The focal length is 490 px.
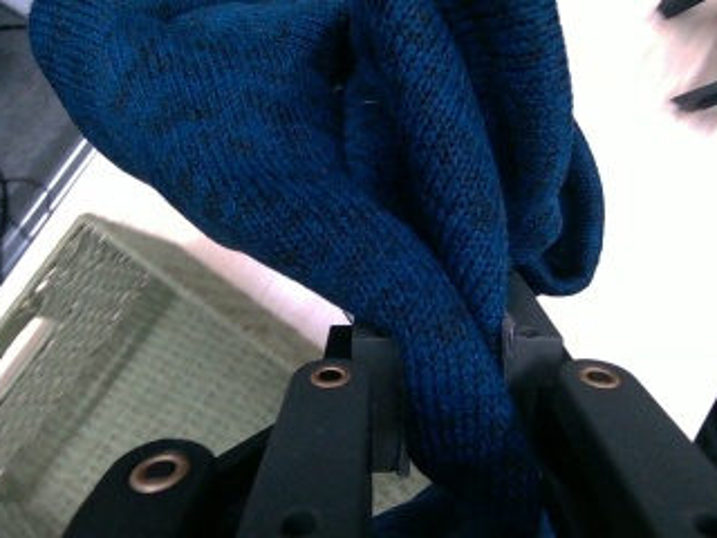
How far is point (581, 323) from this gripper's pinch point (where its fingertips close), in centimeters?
33.3

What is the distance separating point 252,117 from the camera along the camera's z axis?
8.9 centimetres

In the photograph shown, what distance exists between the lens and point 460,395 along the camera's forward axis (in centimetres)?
7.6

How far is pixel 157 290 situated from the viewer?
463 millimetres

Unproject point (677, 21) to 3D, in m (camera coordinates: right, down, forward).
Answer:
(0.295, -0.229, 0.426)

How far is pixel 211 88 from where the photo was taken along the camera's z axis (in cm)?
9.0

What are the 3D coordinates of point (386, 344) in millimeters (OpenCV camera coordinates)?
(5, 13, 81)

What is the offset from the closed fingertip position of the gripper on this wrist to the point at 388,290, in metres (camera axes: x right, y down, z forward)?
(-0.012, -0.004, -0.032)

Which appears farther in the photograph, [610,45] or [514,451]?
[610,45]

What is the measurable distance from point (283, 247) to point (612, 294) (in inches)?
15.18

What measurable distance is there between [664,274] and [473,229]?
38.9 centimetres

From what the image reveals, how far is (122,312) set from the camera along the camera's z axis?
45.8cm

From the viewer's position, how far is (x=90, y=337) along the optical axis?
0.446 m

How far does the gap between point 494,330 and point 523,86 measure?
4.2cm

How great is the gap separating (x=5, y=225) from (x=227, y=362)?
1195 millimetres

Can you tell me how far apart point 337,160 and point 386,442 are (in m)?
0.051

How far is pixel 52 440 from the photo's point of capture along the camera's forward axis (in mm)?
455

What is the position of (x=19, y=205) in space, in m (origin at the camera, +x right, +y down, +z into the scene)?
(-0.882, -0.166, 1.325)

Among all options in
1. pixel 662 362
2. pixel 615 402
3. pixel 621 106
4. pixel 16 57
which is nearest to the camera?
pixel 615 402

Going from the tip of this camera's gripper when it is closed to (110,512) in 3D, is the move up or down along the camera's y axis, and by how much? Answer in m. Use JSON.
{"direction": "down", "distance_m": 0.019}

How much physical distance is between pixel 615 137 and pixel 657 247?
10.5 centimetres

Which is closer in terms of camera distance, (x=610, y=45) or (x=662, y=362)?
(x=662, y=362)

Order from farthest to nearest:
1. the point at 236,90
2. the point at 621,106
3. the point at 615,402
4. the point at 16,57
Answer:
the point at 16,57 → the point at 621,106 → the point at 236,90 → the point at 615,402

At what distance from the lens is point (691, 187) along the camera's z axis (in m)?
0.398

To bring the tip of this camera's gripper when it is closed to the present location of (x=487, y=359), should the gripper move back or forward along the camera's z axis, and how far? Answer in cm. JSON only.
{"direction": "back", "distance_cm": 3.4}

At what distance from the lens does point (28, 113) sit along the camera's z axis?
1.442 metres
